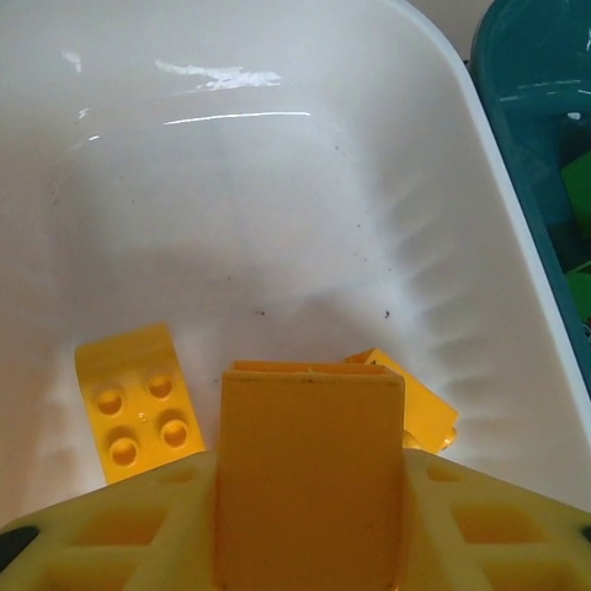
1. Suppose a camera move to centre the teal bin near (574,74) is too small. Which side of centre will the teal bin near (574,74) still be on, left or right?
right
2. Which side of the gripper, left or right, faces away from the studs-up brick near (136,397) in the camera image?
right
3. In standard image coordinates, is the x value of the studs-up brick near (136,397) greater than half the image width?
no
